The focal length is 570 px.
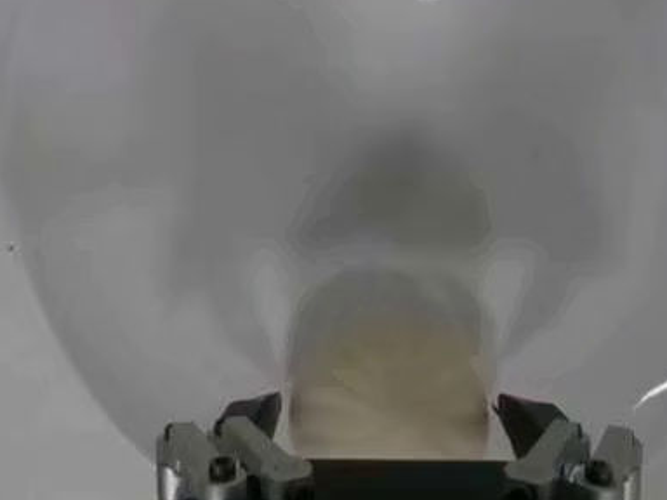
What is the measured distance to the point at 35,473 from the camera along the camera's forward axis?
0.790ft

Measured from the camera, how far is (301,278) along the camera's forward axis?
0.246 m

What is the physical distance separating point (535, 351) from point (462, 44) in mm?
140

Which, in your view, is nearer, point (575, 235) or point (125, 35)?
point (125, 35)

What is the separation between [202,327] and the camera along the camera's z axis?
0.243m

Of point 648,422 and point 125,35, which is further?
point 648,422

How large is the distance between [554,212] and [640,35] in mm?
87

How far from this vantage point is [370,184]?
0.247 m

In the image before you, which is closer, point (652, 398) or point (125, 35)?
point (125, 35)

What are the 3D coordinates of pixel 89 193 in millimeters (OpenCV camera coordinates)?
(-97, -22, 233)

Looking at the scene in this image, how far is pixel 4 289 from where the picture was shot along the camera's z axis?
9.44 inches

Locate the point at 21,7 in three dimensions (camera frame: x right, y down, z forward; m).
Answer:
(-0.126, -0.098, 0.240)

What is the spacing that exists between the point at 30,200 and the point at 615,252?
25.4 centimetres

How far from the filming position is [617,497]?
0.136 meters

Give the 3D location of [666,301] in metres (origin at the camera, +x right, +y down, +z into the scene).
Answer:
(0.155, 0.024, 0.254)

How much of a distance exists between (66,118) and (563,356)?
9.14 inches

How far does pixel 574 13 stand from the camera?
248 millimetres

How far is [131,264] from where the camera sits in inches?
9.38

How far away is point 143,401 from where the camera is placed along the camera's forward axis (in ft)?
0.793

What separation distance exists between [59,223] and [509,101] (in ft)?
0.643
